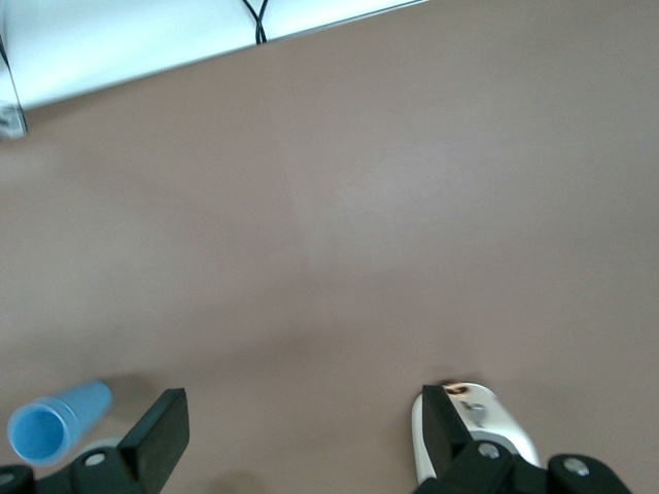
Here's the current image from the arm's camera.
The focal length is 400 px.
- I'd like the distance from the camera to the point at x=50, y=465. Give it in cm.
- The depth is 64.3 cm.
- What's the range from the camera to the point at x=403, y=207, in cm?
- Its depth is about 64.3 cm.
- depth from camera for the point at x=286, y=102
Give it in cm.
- Close to 64.1 cm.
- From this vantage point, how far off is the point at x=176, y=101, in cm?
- The point at x=176, y=101 sits about 64.8 cm away.
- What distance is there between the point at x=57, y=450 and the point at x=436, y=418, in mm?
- Close to 649 mm.
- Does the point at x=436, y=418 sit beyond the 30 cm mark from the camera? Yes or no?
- no
